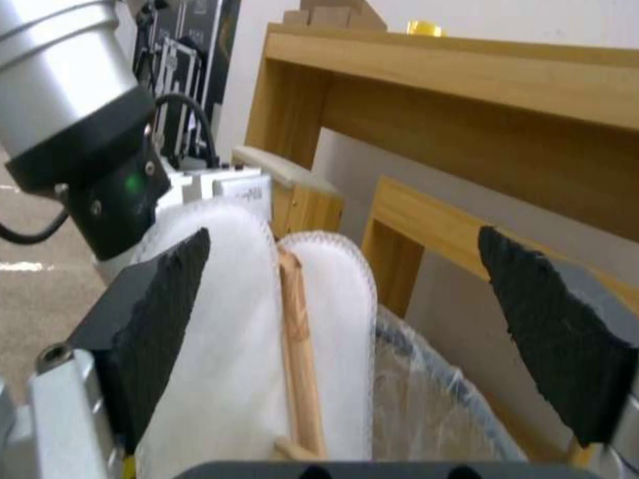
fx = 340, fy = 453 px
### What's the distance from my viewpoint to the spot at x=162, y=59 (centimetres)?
Estimated at 251.2 cm.

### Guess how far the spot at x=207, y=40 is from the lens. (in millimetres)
I'd estimate 3140 mm.

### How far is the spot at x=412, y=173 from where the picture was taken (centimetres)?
136.9 cm, roughly.

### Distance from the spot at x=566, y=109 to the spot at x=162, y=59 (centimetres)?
Straight line: 260.9 cm.

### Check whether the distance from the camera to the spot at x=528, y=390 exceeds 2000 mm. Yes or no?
no

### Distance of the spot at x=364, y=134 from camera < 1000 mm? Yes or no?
no

